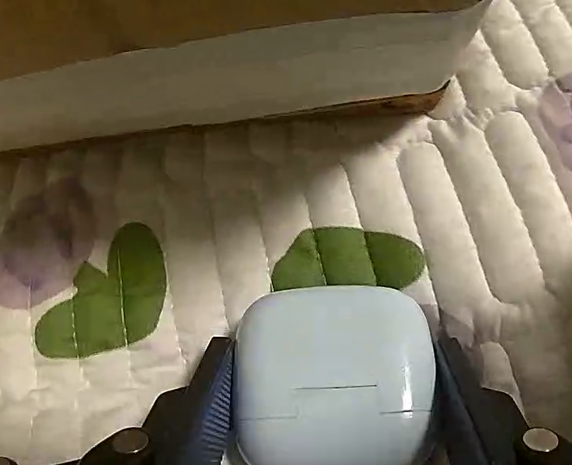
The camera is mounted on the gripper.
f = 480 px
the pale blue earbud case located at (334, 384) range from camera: 97 mm.
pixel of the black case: No black case in this image.
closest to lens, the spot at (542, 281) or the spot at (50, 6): The spot at (50, 6).
